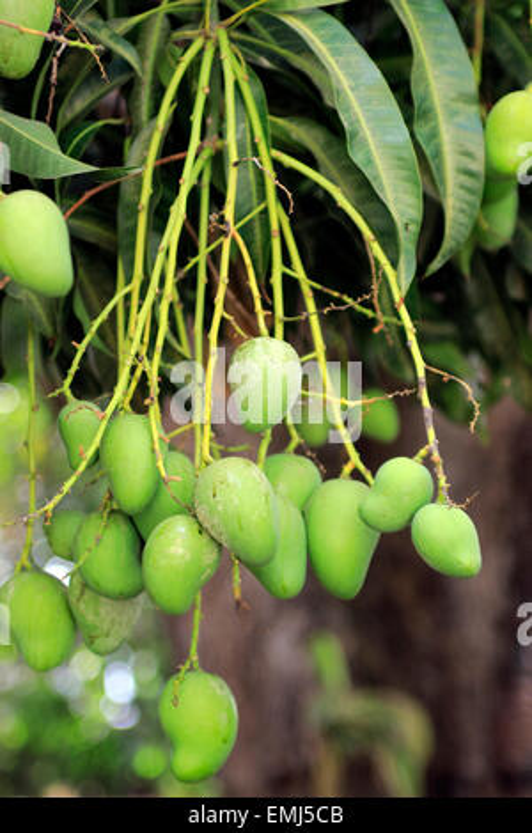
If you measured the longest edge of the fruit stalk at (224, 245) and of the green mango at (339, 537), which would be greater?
The fruit stalk.
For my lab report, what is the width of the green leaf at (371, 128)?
4.4 centimetres.
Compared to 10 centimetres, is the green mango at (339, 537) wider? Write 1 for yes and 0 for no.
0
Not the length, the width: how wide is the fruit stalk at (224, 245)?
0.5 centimetres.
